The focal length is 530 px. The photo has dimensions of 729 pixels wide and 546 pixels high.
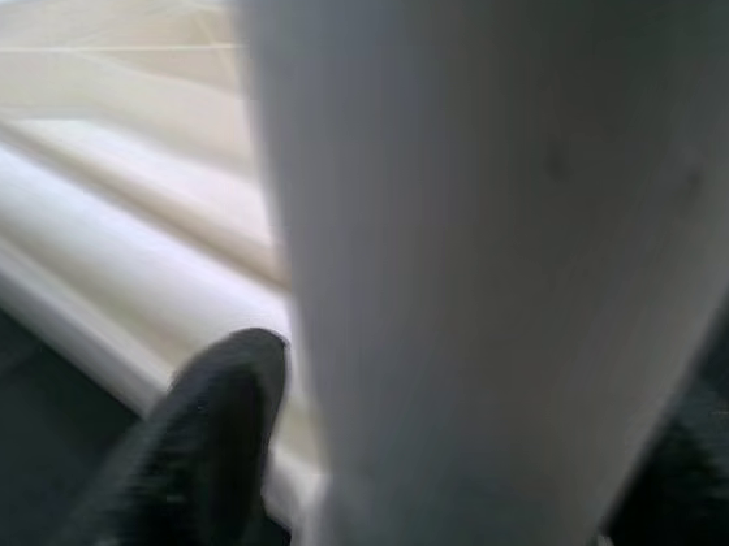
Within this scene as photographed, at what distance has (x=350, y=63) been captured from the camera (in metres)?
0.065

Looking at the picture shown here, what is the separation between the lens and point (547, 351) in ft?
0.191

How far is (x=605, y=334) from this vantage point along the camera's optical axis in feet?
0.195

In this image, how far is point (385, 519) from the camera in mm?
65

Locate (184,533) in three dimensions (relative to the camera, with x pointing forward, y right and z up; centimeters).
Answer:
(5.8, -2.0, -2.9)

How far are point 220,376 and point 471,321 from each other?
0.034 meters

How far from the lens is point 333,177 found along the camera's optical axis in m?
0.071

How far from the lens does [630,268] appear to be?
0.060 m

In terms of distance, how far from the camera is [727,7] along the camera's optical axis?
5.6 centimetres

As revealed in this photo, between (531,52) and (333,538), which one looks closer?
(531,52)

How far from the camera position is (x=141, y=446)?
0.197 ft

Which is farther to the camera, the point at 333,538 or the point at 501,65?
the point at 333,538

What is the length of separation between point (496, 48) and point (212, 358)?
52 millimetres

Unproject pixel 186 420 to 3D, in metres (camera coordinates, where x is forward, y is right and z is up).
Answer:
(0.062, -0.021, -0.018)

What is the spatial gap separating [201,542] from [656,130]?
2.69 inches

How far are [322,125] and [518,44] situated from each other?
0.098ft

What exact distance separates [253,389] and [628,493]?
4.9 centimetres

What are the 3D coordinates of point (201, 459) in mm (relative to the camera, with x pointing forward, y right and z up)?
(61, -19, -22)

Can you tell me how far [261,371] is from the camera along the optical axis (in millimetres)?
74
